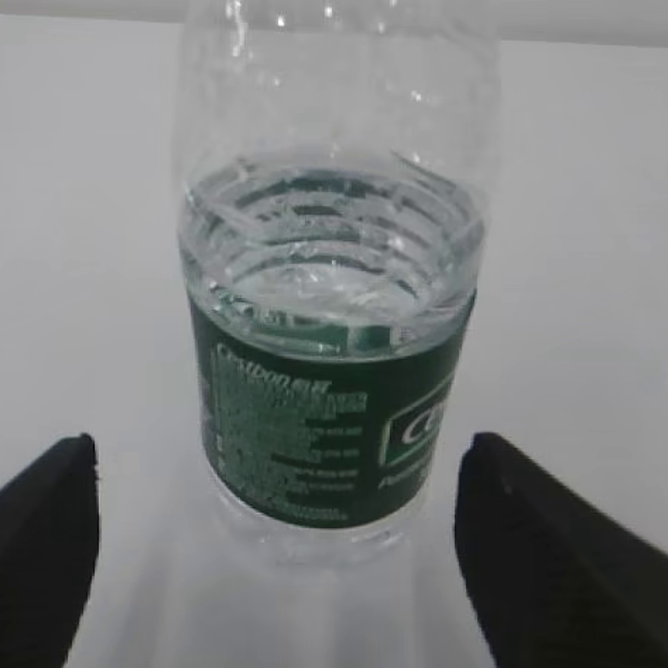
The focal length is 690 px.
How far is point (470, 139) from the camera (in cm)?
34.1
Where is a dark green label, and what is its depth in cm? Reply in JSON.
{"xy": [324, 444], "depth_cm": 13.9}
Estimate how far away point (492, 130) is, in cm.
34.8
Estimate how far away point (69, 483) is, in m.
0.10
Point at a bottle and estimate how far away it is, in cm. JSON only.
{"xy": [336, 123], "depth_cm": 35.4}
